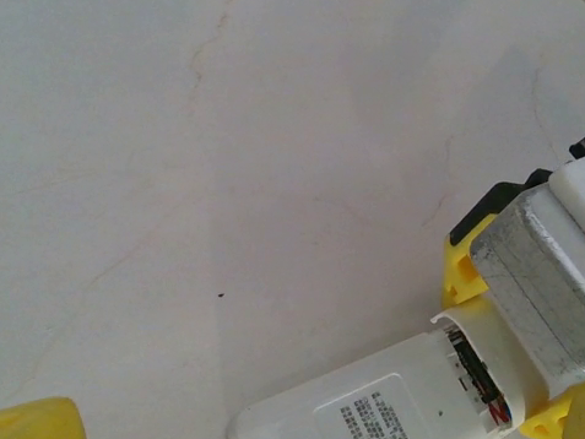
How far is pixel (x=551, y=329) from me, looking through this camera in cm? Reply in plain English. The estimated depth of pixel (x=551, y=329) from the camera is 10.7 cm.
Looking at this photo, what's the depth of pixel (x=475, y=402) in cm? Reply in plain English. The camera depth at pixel (x=475, y=402) is 19.1 cm.
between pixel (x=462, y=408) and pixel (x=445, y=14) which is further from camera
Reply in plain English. From the camera's viewpoint, the farther of pixel (x=462, y=408) and pixel (x=445, y=14) is pixel (x=445, y=14).
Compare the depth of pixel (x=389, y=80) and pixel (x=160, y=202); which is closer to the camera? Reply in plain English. Between pixel (x=389, y=80) and pixel (x=160, y=202), the one closer to the camera is pixel (x=160, y=202).
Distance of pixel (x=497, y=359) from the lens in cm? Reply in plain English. Seen from the camera, pixel (x=497, y=359) lies at a depth of 18.9 cm.
